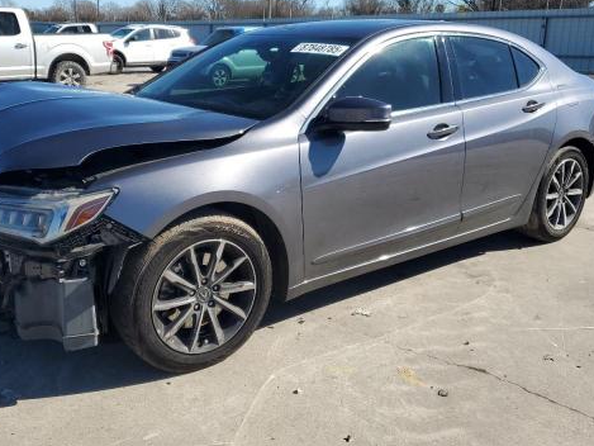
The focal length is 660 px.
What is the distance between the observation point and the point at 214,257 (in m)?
3.19

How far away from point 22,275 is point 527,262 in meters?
3.57

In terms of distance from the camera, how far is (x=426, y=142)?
156 inches

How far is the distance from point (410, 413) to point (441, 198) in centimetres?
154

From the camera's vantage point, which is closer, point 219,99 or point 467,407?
point 467,407

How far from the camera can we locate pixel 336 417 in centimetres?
297

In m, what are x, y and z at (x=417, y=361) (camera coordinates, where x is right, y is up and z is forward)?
(0.62, -0.72, 3.48)

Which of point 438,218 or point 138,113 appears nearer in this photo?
point 138,113

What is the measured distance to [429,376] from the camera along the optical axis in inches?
132

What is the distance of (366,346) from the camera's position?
3616mm

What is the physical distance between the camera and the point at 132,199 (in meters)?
2.86

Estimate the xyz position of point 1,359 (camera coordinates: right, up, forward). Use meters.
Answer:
(-1.53, -0.71, 3.38)

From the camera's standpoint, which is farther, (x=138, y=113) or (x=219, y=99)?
(x=219, y=99)

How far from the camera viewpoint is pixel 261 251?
3.33 meters

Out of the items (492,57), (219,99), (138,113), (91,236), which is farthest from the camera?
(492,57)

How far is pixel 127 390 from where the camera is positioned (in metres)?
3.13

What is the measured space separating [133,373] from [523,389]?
6.24 ft

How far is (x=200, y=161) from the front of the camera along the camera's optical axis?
3.08 metres

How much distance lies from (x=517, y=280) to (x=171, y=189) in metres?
2.69

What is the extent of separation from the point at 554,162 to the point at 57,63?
1243cm

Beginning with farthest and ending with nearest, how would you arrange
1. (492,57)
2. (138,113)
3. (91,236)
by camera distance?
(492,57), (138,113), (91,236)

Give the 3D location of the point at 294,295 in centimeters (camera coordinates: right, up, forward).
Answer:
(-2, -40, 362)

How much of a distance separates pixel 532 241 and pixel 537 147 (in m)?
0.91
